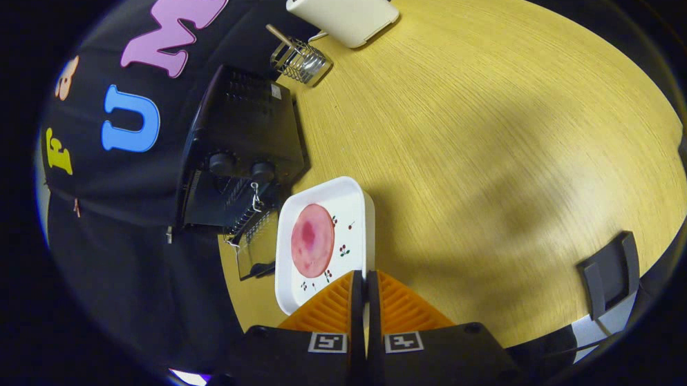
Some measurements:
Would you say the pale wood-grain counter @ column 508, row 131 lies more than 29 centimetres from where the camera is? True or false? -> false
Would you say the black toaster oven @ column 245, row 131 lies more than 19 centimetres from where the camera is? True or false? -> true
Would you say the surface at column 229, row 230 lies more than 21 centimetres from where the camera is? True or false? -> true
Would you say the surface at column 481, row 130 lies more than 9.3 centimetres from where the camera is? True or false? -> true
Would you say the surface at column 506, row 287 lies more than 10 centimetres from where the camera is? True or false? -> true
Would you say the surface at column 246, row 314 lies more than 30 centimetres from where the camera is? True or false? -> true
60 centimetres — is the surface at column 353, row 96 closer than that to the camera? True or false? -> true
